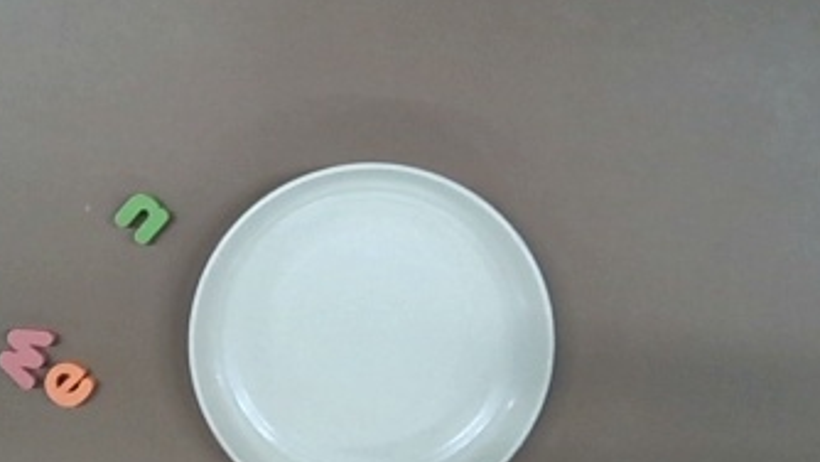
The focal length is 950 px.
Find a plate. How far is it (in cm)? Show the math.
Position in the image: (374, 337)
Opposite edges: (190, 342), (553, 342)
Span in the image = 553 - 190 = 363 px
Physical span ≈ 19.9 cm
Distance from the camera = focal length · physical span / span in the image = 950 · 19.9 / 363 = 52.1 cm
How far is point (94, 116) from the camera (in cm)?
52.8
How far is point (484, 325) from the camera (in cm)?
53.1
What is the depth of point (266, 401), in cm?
53.8
